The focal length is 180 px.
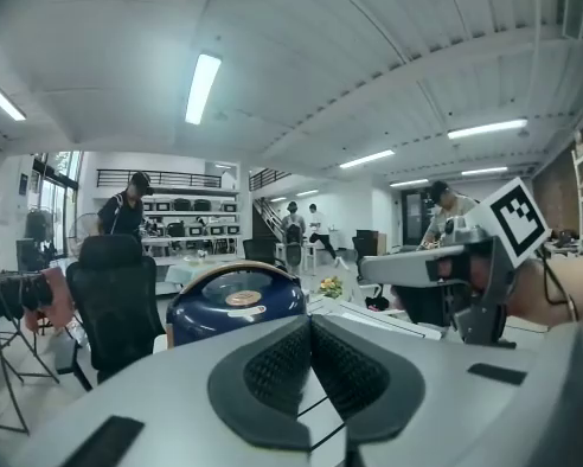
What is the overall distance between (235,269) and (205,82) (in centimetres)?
188.1

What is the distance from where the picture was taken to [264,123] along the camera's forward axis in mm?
2688

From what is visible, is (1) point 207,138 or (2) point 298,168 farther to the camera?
(2) point 298,168

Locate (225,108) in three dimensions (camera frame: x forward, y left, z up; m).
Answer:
(2.199, 0.975, 1.778)

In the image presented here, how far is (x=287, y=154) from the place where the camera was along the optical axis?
3999 mm

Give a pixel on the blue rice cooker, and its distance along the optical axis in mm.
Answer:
(234, 301), 282 mm

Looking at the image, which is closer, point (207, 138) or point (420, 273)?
point (420, 273)

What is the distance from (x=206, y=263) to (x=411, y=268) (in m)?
2.651

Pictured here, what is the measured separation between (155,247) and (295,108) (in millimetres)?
4575

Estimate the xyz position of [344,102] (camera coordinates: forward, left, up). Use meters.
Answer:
(1.995, -0.671, 1.758)

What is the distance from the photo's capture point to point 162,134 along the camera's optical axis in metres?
2.530

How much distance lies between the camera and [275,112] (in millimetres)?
2372

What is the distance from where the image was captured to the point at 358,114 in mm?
2310

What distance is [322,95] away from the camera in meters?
1.980

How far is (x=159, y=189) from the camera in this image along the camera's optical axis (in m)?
2.688

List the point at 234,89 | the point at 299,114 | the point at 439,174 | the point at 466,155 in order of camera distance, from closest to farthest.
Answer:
the point at 234,89
the point at 299,114
the point at 466,155
the point at 439,174

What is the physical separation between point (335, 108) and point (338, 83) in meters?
0.413

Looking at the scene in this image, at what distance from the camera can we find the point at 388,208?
5.111 meters
